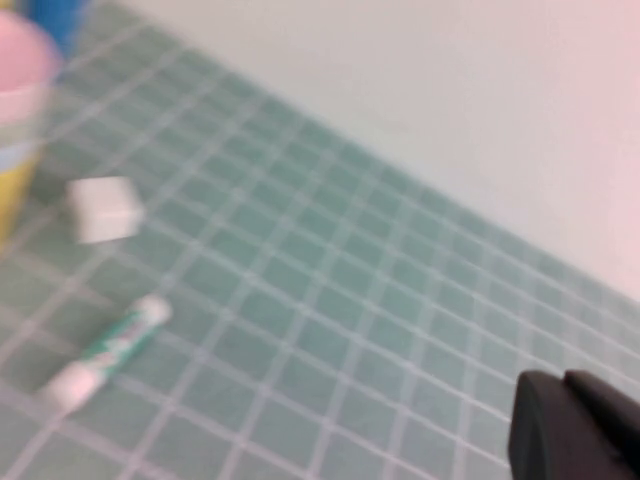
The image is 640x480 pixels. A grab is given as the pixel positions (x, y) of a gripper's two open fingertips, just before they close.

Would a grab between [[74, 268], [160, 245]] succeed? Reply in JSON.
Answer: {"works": false, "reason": "misses"}

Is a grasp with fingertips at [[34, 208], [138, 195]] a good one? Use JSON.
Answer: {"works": true}

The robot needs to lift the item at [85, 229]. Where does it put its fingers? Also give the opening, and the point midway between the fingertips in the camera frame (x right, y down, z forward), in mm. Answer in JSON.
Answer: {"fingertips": [[53, 223], [136, 213]], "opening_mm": 58, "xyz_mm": [-152, -22, 428]}

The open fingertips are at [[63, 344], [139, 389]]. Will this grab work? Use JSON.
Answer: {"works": true}

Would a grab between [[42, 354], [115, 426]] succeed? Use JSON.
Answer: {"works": true}

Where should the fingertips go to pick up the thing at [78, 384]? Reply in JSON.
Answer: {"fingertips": [[84, 338], [138, 373]]}

